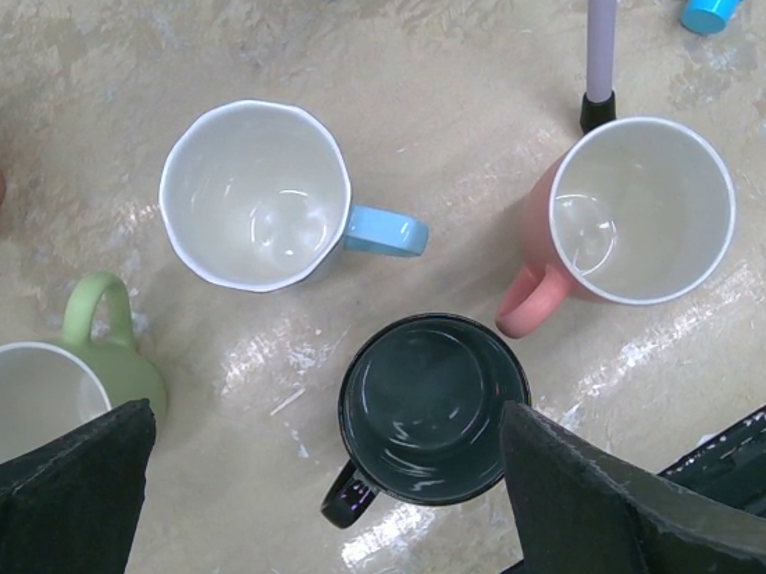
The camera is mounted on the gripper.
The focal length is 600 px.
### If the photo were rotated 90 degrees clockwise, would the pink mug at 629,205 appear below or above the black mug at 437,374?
below

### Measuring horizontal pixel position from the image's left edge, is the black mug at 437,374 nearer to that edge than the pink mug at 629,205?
yes

